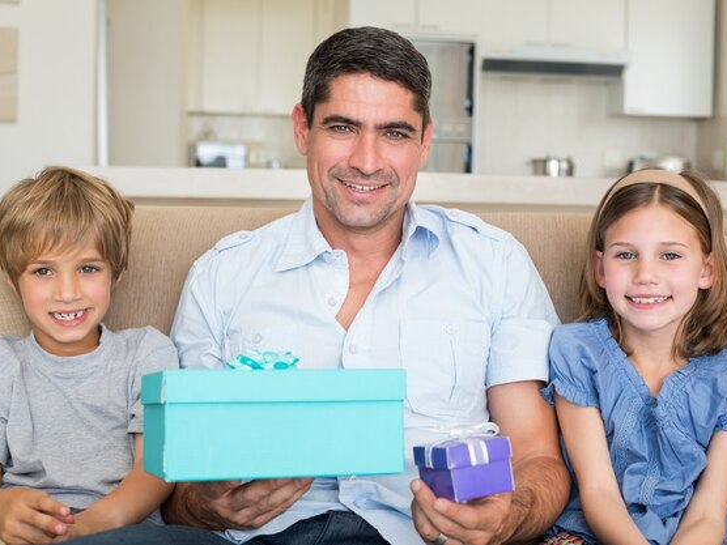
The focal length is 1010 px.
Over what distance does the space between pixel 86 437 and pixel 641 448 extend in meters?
0.86

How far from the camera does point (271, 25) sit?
6.65 m

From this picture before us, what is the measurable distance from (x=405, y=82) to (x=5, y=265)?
0.70 metres

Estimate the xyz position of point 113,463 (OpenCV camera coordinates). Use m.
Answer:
(-0.38, 0.29, 1.56)

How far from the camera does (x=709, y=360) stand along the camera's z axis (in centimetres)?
161

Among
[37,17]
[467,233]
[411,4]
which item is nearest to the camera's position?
[467,233]

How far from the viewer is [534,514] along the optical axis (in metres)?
1.41

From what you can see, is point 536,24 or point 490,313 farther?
point 536,24

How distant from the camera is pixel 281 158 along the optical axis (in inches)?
271

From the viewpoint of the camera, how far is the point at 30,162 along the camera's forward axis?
447 cm

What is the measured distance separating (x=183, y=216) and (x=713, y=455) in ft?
3.31

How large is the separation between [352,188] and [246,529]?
22.6 inches

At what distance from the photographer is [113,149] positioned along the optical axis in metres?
5.96

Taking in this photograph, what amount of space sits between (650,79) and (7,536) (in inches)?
212

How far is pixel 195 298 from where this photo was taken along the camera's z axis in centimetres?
170

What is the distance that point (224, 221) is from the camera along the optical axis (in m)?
1.89

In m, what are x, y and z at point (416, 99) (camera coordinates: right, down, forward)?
(0.09, -0.28, 1.66)

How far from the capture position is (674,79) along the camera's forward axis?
604 centimetres

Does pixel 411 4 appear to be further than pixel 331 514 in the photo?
Yes

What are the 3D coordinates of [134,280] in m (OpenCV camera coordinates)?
(-0.41, 0.01, 1.81)

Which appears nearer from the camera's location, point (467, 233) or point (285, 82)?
point (467, 233)

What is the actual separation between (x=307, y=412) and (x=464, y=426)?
0.35 meters

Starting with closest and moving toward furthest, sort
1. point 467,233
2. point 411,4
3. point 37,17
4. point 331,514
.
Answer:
point 331,514
point 467,233
point 37,17
point 411,4
